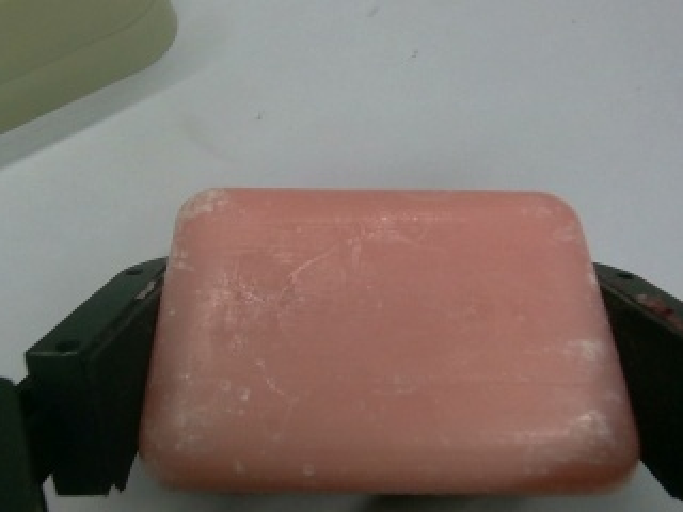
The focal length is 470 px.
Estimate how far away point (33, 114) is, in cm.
12.8
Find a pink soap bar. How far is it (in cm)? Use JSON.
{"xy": [385, 355], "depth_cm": 7.0}
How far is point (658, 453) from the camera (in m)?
0.070
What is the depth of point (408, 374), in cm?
6.8
